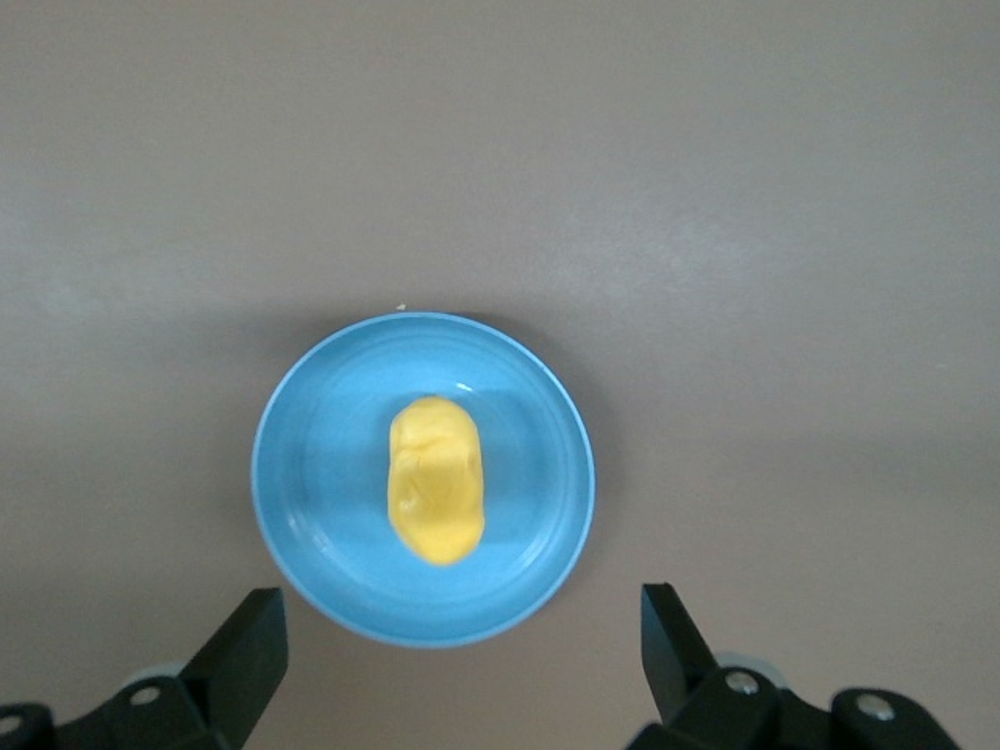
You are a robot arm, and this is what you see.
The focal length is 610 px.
The potato at (436, 477): still ahead of the fingertips after they advance 11 inches in the direction they face?
A. Yes
B. No
B
Sideways, where's the potato at (436, 477) compared to the fingertips?
A. right 0.9 inches
B. left 0.9 inches
B
